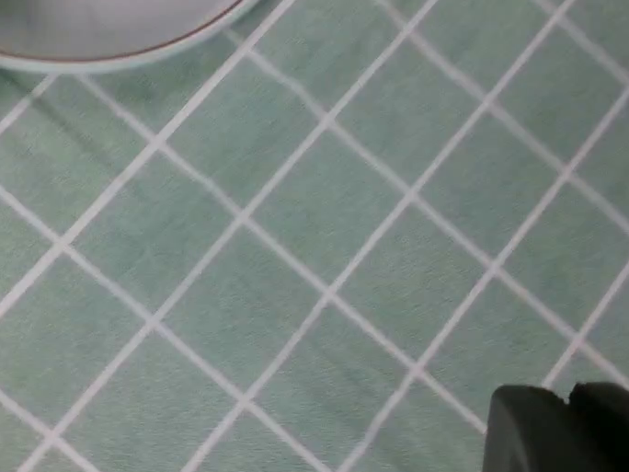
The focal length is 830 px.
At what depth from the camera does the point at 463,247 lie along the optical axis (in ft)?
0.99

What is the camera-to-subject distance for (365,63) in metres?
0.30

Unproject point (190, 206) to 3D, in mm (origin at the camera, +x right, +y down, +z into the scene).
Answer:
(-41, -10, 274)

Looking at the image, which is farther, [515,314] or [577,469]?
[515,314]

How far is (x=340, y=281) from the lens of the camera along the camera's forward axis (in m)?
0.29

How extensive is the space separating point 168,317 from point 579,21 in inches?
7.67

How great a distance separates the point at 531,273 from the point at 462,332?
0.04 m

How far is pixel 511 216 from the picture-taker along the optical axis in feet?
1.01

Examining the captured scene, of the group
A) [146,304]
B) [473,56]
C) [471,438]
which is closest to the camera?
[146,304]

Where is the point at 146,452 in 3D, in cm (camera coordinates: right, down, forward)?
(-5.3, 6.8, 25.9)

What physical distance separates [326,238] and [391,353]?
1.77 inches

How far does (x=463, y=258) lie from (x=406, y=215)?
2.5cm

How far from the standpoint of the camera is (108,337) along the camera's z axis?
260mm

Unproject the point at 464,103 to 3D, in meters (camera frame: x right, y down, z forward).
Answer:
(0.054, -0.048, 0.311)

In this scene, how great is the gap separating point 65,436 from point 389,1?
7.46 inches

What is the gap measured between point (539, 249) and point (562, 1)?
9.8 cm

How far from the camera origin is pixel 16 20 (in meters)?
0.26

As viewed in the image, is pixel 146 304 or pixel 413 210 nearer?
pixel 146 304

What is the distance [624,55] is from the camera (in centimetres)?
33.4

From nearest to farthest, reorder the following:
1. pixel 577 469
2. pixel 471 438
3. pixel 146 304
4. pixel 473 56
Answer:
pixel 577 469 < pixel 146 304 < pixel 471 438 < pixel 473 56

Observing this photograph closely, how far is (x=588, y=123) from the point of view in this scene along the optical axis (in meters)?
0.32

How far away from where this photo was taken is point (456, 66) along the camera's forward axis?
0.31 m

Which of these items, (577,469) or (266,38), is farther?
(266,38)
